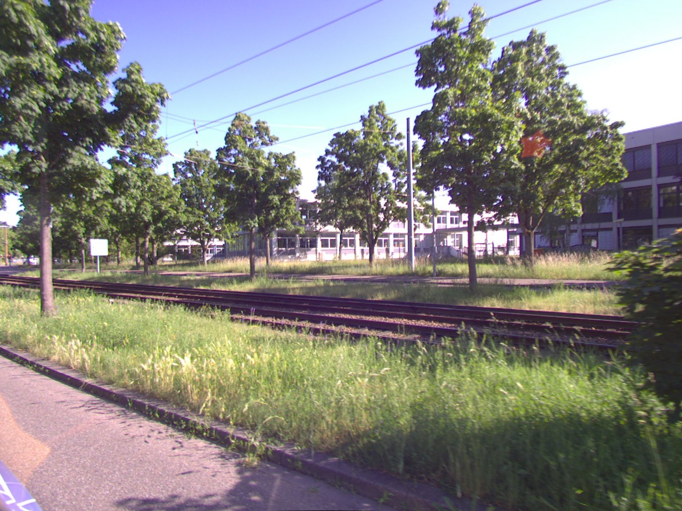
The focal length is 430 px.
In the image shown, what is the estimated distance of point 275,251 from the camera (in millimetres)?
57100

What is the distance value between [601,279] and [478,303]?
1331cm

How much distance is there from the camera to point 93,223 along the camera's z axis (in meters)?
38.4

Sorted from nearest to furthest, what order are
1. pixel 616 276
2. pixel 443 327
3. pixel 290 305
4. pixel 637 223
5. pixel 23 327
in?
pixel 23 327 < pixel 443 327 < pixel 290 305 < pixel 616 276 < pixel 637 223

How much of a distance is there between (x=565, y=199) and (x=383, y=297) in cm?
2001

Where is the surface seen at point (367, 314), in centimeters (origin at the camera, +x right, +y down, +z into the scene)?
(73, 164, 1219)

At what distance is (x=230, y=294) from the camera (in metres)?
19.9

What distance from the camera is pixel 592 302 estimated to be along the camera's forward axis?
11.9 m

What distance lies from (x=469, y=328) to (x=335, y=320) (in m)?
3.33

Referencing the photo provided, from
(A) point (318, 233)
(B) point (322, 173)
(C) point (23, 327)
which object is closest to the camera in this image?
(C) point (23, 327)

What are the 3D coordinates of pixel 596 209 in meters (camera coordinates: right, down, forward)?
(24.07, -4.25, 40.88)

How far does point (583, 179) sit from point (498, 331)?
58.0 ft

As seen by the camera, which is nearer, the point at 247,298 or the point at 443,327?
the point at 443,327

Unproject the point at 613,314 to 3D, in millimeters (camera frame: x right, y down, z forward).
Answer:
(6658, 1407, 10630)

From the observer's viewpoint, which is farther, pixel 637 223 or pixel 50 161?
pixel 637 223

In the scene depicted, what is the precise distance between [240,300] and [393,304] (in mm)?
7082

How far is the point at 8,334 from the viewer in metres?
7.55

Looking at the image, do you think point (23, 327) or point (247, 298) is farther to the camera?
point (247, 298)

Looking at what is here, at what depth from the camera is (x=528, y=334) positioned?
28.6ft

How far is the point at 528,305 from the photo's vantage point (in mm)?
12171

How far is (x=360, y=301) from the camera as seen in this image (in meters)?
15.2

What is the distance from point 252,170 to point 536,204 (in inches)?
586

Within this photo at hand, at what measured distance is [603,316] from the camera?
34.6ft
